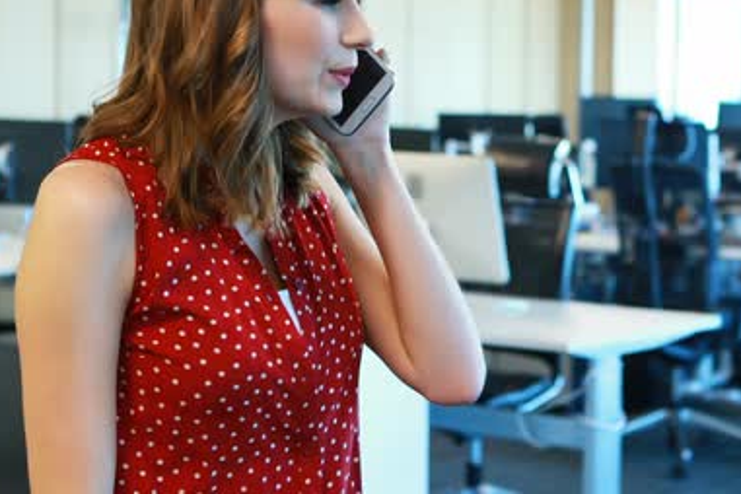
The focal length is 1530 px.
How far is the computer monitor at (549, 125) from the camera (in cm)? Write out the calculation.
Endpoints: (532, 125), (566, 125)
Physical span ≈ 21.2 cm
Span in pixels = 566 - 532 = 34 px
Distance = focal length × physical span / span in pixels = 1530 × 21.2 / 34 = 954.0 cm
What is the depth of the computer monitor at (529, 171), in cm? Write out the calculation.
Endpoints: (487, 151), (570, 151)
Physical span ≈ 27.6 cm
Span in pixels = 570 - 487 = 83 px
Distance = focal length × physical span / span in pixels = 1530 × 27.6 / 83 = 508.8 cm
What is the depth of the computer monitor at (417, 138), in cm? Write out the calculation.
Endpoints: (390, 139), (439, 140)
Physical span ≈ 18.5 cm
Span in pixels = √((439 - 390)² + (140 - 139)²) = 49 px
Distance = focal length × physical span / span in pixels = 1530 × 18.5 / 49 = 577.7 cm
